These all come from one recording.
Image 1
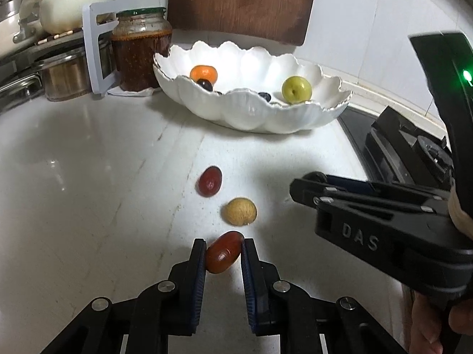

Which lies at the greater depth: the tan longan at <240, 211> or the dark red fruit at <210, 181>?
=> The dark red fruit.
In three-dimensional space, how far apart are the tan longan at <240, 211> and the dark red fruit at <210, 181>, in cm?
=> 4.0 centimetres.
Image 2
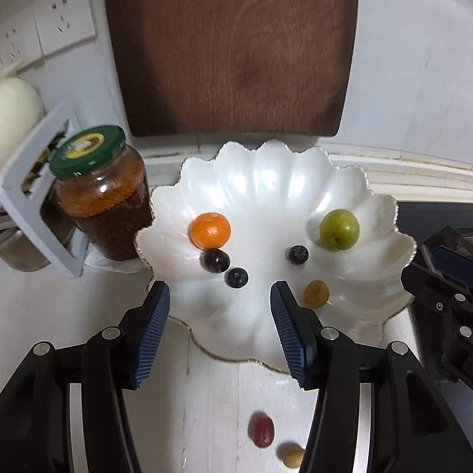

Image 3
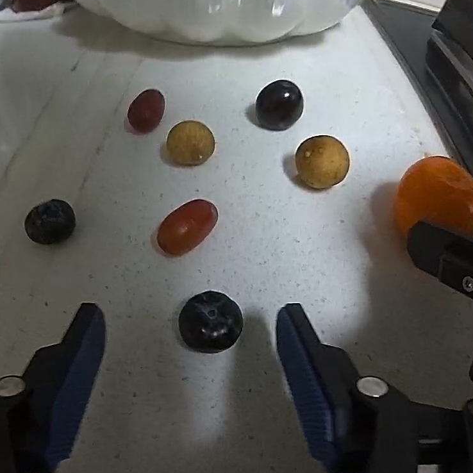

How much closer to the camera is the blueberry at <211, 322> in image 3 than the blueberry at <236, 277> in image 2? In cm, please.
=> 11.9 centimetres.
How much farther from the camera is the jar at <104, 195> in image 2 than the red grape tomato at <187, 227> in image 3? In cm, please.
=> 5.4 centimetres.
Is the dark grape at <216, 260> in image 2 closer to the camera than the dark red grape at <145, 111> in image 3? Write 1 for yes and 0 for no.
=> 0
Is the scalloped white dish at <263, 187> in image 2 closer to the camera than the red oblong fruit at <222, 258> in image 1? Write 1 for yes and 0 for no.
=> 0
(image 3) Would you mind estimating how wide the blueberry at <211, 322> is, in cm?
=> 2.3 centimetres.
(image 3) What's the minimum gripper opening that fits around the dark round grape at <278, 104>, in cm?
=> 2.7 centimetres.
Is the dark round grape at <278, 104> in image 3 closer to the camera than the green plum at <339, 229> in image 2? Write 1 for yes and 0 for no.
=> 1
